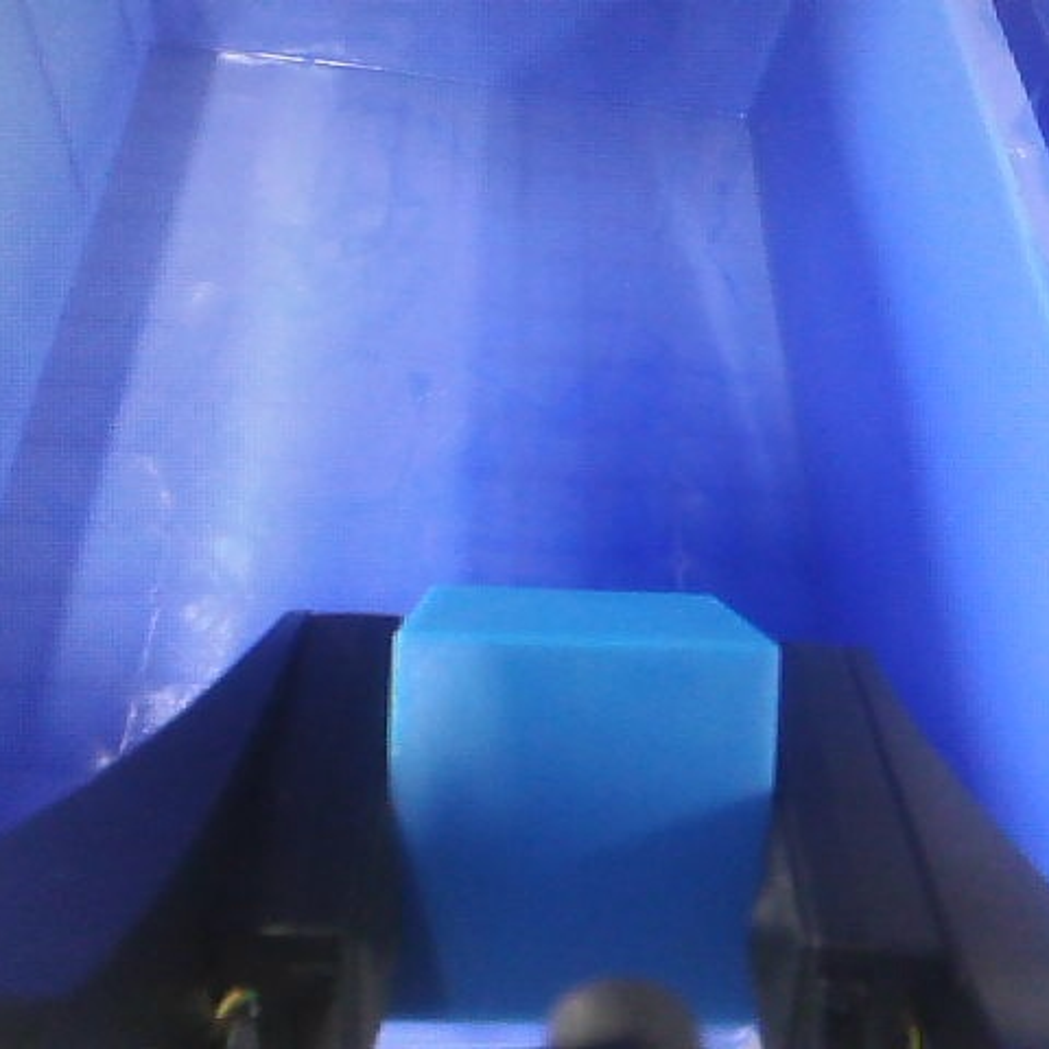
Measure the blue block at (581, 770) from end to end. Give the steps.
Physical size ≈ 3.3 cm
Opposite edges: (574, 981), (588, 592)
Size in the image = √((588 − 574)² + (981 − 592)²) = 389 px
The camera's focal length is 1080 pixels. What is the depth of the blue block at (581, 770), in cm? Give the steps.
Depth = focal length × physical size ÷ size in the image = 1080 × 3.3 ÷ 389 = 9.2 cm
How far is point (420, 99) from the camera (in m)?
0.559
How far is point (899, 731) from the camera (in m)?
0.092
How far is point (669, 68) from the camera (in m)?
0.563
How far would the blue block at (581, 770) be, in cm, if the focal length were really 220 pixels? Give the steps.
Depth = focal length × physical size ÷ size in the image = 220 × 3.3 ÷ 389 = 1.9 cm
